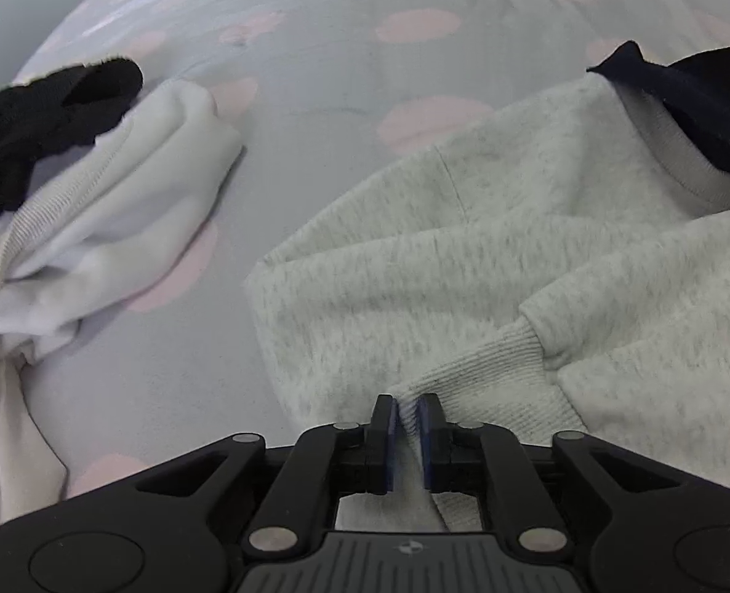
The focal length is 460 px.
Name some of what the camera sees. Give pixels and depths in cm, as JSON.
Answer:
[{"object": "grey sweatshirt", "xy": [562, 256], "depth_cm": 16.7}, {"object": "bed", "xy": [346, 38], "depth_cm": 34.8}, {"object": "white garment", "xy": [116, 217], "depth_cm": 22.8}]

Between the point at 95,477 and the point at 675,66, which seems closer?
the point at 95,477

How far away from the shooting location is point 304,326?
181mm

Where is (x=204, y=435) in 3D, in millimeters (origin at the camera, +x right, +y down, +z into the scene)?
(-73, 61, 191)

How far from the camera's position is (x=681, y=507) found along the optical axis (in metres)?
0.056

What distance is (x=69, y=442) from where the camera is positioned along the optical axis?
202mm

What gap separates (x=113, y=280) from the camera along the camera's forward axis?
0.227 m

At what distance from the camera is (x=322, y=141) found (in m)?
0.276

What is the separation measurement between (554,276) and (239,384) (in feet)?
0.465

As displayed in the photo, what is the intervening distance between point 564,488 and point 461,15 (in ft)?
1.286

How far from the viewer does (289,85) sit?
0.320 metres

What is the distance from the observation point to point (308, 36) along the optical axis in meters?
0.362

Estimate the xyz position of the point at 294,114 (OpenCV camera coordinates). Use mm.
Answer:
(-50, -124, 297)

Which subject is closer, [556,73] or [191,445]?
[191,445]

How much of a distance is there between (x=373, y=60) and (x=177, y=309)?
0.230 m

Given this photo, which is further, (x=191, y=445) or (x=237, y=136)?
(x=237, y=136)

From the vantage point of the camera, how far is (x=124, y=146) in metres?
0.245

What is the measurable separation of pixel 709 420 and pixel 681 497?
7.9cm
